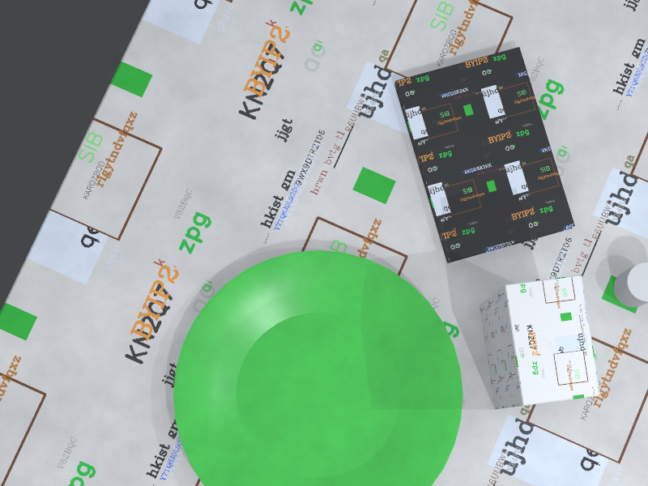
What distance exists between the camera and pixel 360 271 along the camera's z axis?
1186mm

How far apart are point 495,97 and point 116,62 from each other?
3.522 feet

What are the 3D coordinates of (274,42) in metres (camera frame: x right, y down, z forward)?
(-0.046, -0.186, 1.236)

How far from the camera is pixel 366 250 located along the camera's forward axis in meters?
1.208

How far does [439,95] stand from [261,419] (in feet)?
1.099

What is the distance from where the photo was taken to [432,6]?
1240mm

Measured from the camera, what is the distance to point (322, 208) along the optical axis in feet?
3.982

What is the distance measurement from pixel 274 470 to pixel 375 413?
0.103m

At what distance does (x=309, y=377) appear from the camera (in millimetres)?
1188

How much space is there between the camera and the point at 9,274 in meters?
2.105

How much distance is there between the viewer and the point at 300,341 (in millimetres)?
1193

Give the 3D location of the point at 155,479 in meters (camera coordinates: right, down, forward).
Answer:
(-0.150, 0.209, 1.180)

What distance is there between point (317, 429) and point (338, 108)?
294mm

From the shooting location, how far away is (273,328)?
119.4 cm
